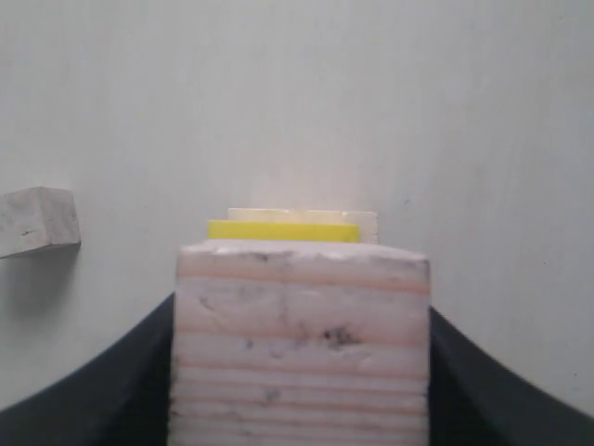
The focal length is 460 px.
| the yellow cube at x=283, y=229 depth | 178 millimetres. |
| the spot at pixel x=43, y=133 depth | 329 millimetres. |
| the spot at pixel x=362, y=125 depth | 320 millimetres. |
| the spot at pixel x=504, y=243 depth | 310 millimetres. |
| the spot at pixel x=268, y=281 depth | 86 millimetres. |
